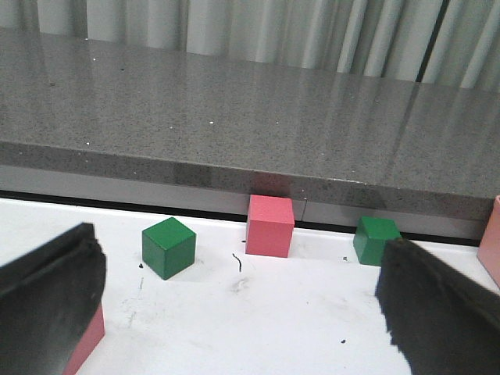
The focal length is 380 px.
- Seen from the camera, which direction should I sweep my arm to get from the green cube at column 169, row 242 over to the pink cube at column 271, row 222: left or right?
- Right.
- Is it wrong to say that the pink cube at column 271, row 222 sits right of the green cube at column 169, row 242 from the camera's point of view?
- No.
